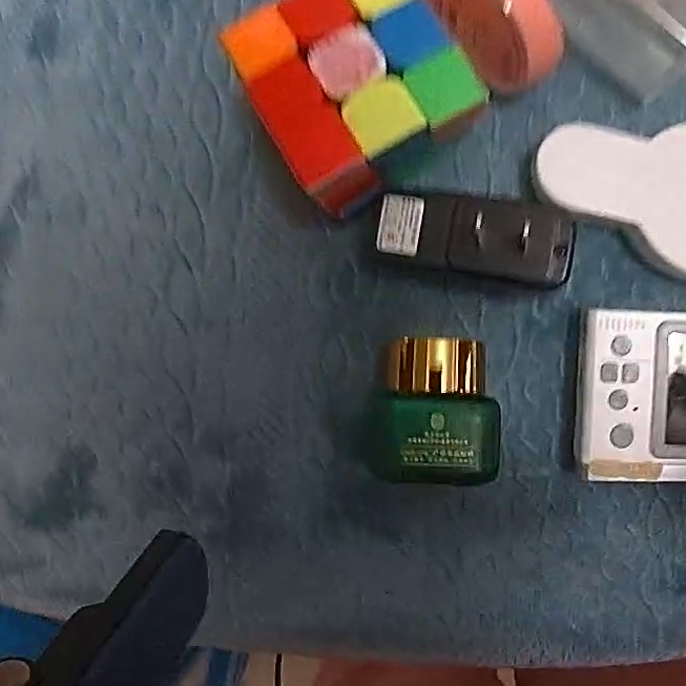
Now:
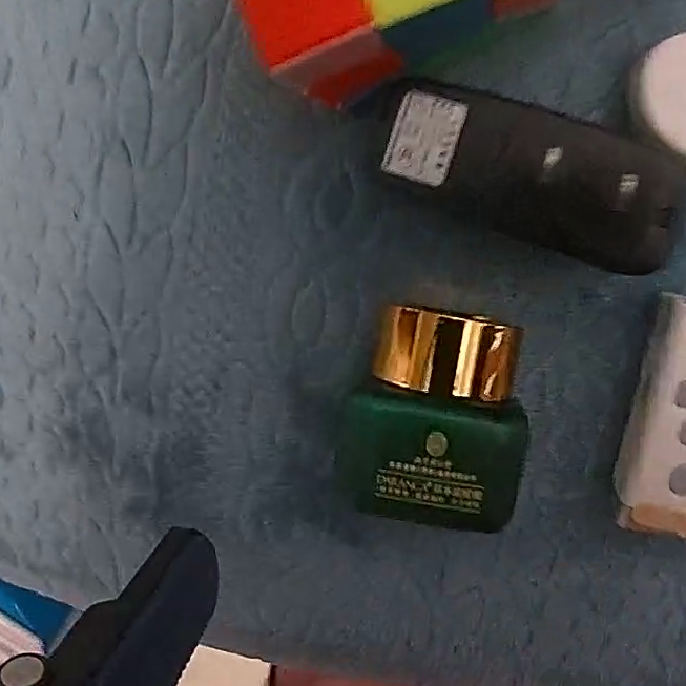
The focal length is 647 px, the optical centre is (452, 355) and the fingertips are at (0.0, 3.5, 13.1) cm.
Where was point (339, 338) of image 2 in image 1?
[359, 378]
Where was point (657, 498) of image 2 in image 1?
[605, 454]
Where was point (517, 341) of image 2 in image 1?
[482, 353]
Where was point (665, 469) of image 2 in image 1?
[606, 430]
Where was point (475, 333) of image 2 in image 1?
[452, 349]
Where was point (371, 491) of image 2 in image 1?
[397, 465]
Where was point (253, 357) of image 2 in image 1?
[298, 401]
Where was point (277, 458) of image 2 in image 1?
[324, 477]
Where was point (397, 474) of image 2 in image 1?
[413, 446]
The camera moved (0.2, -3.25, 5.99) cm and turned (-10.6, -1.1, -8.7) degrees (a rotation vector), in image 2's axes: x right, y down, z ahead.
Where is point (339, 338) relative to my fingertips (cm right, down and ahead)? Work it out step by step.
Same point in image 1: (359, 378)
Lens distortion: small
Corrected for the turn = (359, 378) rotated by (10.6, 1.1, 8.7) degrees = (377, 244)
Disparity in y = 244 - 338 = -94 px
Pixels from centre = 244 - 355 = -111 px
Depth = (focal length * move down - pixels from centre * move ahead) / disparity = (647 * (-3.25) - (-111) * 5.99) / (-94) = (-2102.75 - (-664.89)) / (-94) = -1437.86 / (-94) = 15.3 cm
Right of the camera = (x - centre x) * depth / focal length = (339 - 452) * 15.3 / 647 = -2.7 cm
Down from the camera = (y - centre y) * depth / focal length = (338 - 355) * 15.3 / 647 = -0.4 cm
From the fingertips = (right, down, depth) - fingertips = (-2.7, -0.4, 15.3) - (0.0, 3.5, 13.1) = (-2.7, -3.9, 2.2) cm
If I closed now, would that point be between the fingertips? no
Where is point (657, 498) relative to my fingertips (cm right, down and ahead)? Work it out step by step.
Same point in image 1: (605, 454)
Lens distortion: small
Corrected for the turn = (605, 454) rotated by (10.6, 1.1, 8.7) degrees = (608, 357)
Disparity in y = 357 - 498 = -141 px
Pixels from centre = 357 - 355 = 2 px
Depth = (focal length * move down - pixels from centre * move ahead) / disparity = (647 * (-3.25) - 2 * 5.99) / (-141) = (-2102.75 - 11.98) / (-141) = -2114.73 / (-141) = 15.0 cm
Right of the camera: about 5.0 cm
Down from the camera: about 3.5 cm
From the fingertips = (right, down, depth) - fingertips = (5.0, 3.5, 15.0) - (0.0, 3.5, 13.1) = (5.0, 0.0, 1.9) cm
If I closed now, would that point be between the fingertips? no
